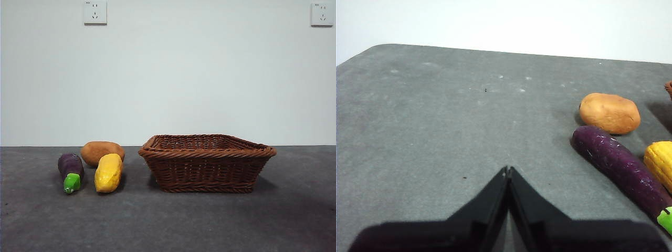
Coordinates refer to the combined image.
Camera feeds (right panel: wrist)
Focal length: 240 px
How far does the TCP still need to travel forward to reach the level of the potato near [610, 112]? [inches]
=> 8.8
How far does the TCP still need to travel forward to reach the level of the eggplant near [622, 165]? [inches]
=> 5.0
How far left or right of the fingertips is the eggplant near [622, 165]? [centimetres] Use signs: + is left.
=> -13.1
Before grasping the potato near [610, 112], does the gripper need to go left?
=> no
